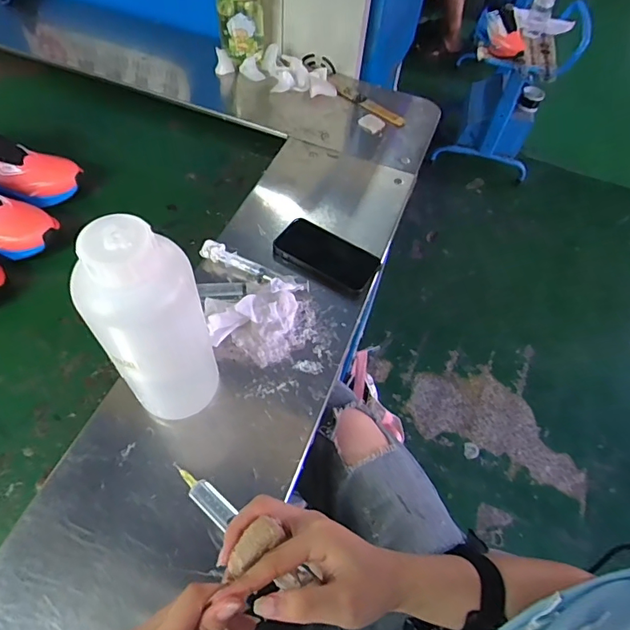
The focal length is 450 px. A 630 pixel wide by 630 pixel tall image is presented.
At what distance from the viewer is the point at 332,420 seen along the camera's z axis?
587 mm

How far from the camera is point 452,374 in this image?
1405 millimetres

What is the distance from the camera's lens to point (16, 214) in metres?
0.634

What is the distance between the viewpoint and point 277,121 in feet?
2.908

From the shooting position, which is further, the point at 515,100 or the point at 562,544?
the point at 515,100

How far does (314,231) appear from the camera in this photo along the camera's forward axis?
0.672m

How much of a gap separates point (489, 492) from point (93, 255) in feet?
3.943

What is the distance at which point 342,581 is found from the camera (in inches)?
12.17

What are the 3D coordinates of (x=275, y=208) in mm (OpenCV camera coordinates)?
(-62, -168, 714)

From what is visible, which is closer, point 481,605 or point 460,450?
point 481,605

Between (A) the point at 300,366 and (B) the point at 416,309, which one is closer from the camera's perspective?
(A) the point at 300,366

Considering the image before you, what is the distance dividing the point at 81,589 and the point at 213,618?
207 mm

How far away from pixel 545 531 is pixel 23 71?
1.611 metres

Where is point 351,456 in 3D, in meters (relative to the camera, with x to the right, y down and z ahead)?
(0.047, 0.181, 0.575)

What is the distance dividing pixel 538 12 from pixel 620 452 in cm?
146.4

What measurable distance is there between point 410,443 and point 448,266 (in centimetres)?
69.3

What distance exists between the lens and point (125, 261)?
0.316 metres

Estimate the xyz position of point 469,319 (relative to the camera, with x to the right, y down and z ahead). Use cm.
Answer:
(50.9, 1.4, 148.9)

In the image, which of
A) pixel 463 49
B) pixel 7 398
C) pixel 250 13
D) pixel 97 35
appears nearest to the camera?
pixel 7 398

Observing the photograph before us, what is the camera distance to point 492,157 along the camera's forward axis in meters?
1.805

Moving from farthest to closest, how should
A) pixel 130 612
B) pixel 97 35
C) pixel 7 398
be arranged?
1. pixel 97 35
2. pixel 7 398
3. pixel 130 612

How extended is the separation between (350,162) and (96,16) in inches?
29.36

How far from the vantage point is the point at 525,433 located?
1.310 metres
